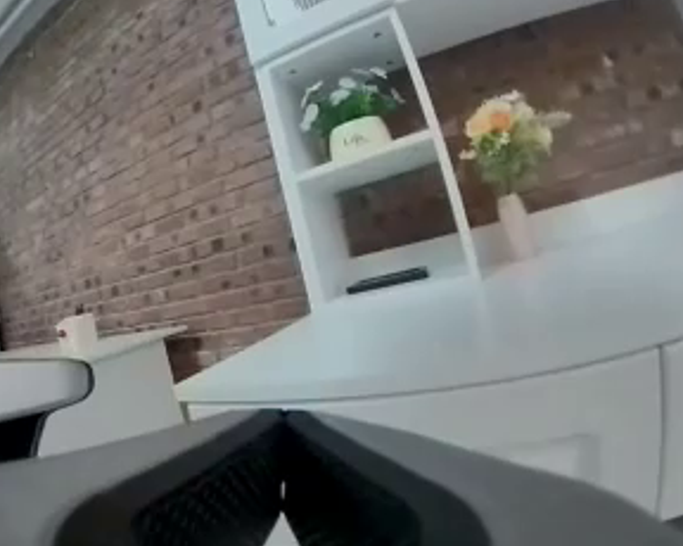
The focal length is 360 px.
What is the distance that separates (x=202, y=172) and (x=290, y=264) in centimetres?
42.9

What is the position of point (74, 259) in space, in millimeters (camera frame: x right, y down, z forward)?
(-1155, -32, 1304)

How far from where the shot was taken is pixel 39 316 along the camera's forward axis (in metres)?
1.439

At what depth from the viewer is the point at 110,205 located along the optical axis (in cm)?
120.5

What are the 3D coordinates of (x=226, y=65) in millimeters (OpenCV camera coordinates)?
(-360, -671, 999)

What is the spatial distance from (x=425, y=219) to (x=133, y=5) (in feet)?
4.758

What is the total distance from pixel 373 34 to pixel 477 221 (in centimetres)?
48.2

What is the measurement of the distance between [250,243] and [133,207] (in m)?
0.527

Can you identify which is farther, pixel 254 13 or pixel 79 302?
pixel 79 302

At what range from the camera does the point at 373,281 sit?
0.699 m

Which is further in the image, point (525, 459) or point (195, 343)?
point (195, 343)

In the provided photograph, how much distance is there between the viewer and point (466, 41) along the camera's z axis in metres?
0.794

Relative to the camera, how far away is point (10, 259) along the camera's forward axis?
1.496 metres

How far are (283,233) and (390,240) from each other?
0.306 meters

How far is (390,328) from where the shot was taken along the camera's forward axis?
1.369ft

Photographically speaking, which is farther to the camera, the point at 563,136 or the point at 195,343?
the point at 195,343

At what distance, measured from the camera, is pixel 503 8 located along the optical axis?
622mm

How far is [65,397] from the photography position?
0.526 feet

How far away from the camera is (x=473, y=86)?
2.660 ft

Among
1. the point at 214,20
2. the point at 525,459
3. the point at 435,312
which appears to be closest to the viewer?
the point at 525,459

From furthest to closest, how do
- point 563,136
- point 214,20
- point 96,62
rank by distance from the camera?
1. point 96,62
2. point 214,20
3. point 563,136

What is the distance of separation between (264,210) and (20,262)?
61.12 inches

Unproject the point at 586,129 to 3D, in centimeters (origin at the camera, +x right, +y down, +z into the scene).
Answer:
(59.9, -32.3, 75.3)
